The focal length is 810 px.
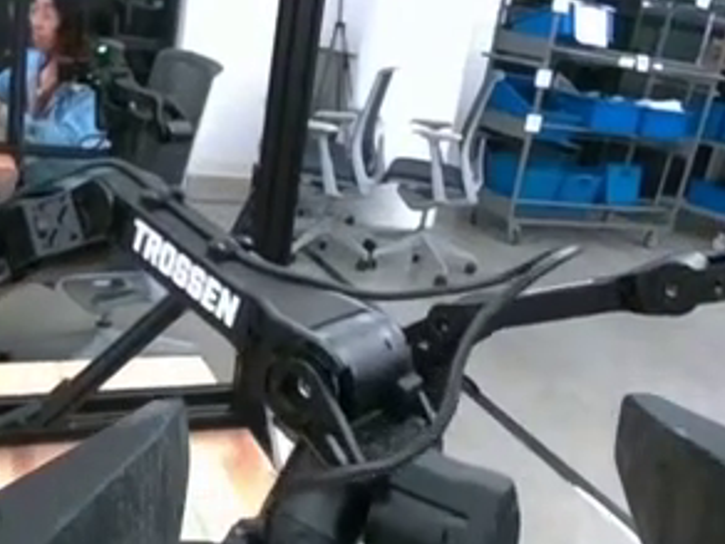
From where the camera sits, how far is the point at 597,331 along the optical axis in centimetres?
412.2

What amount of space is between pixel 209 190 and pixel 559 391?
9.025ft

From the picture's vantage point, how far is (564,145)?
17.943 feet

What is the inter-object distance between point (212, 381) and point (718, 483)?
93.8 centimetres

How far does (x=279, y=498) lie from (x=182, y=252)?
0.156 meters

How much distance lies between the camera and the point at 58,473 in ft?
0.260

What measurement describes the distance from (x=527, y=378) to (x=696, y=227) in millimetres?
3352

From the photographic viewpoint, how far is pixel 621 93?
5.580 meters

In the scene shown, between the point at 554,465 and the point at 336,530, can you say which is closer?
the point at 336,530

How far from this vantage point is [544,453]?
9.031 feet

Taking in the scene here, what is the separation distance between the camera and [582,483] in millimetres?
2618

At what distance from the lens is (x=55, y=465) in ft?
0.268

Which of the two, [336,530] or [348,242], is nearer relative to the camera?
[336,530]

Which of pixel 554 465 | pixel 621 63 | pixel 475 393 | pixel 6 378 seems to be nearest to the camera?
pixel 6 378

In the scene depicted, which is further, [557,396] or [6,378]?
[557,396]

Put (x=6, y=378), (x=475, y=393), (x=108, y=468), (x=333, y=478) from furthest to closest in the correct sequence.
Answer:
(x=475, y=393), (x=6, y=378), (x=333, y=478), (x=108, y=468)

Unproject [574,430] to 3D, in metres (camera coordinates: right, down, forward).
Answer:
(0.791, 0.595, 3.015)

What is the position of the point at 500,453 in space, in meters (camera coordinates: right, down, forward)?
(0.472, 0.625, 2.767)

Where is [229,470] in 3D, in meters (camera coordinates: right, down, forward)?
(-0.137, 0.204, 0.818)

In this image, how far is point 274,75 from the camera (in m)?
0.795

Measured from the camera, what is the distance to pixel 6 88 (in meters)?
2.145

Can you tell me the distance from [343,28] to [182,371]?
3.775m

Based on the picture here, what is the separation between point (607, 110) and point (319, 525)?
5.370m
